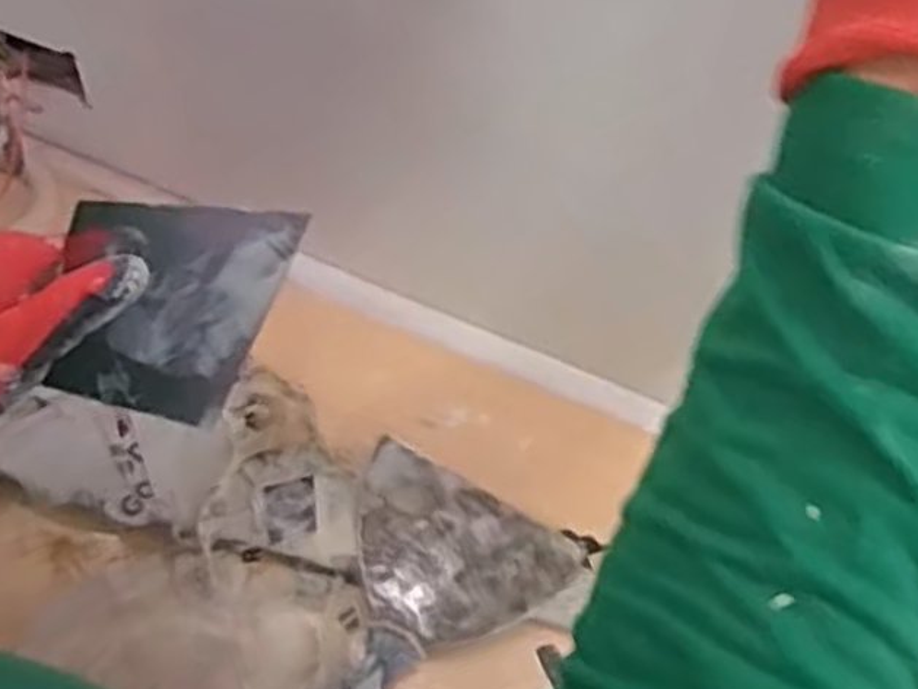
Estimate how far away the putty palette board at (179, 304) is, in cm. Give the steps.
Edge pixels: (64, 245), (299, 245)
Real size ≈ 11.0 cm
Apparent size = 299 − 64 = 235 px
Focal length ≈ 1080 px
Depth = focal length × real size ÷ apparent size = 1080 × 11.0 ÷ 235 = 50.6 cm
